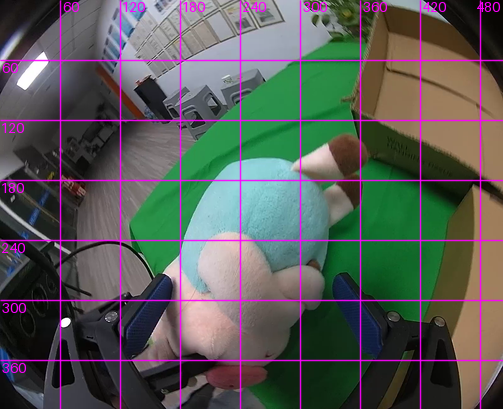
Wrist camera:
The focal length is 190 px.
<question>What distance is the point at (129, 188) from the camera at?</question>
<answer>Roughly 2.58 m</answer>
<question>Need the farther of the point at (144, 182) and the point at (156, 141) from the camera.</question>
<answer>The point at (156, 141)</answer>
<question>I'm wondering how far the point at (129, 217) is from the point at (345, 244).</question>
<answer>Roughly 2.57 m</answer>
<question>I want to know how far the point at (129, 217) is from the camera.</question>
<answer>Roughly 2.14 m</answer>
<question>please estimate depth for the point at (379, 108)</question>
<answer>Roughly 0.22 m</answer>
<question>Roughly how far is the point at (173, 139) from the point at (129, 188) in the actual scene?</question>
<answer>Roughly 1.04 m</answer>
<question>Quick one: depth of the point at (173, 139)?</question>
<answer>Roughly 2.64 m</answer>
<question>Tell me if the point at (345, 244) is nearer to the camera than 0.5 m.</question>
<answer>Yes</answer>
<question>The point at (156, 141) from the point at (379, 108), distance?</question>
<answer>Roughly 3.58 m</answer>
